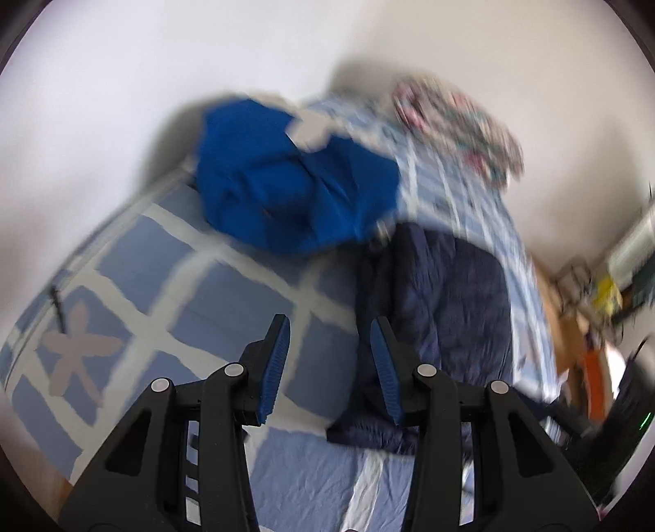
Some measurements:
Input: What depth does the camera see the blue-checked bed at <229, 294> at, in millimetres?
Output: Looks like 274 millimetres.
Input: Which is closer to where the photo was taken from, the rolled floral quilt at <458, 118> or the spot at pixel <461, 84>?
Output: I'd say the rolled floral quilt at <458, 118>.
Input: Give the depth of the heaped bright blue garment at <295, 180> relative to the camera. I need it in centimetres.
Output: The camera is 29.1 centimetres from the heaped bright blue garment at <295, 180>.
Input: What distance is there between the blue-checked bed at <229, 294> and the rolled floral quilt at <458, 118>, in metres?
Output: Roughly 1.090 metres in a straight line.
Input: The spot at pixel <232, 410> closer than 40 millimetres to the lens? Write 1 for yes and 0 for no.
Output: 0
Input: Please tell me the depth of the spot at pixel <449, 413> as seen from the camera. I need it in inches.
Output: Depth: 2.1 inches.
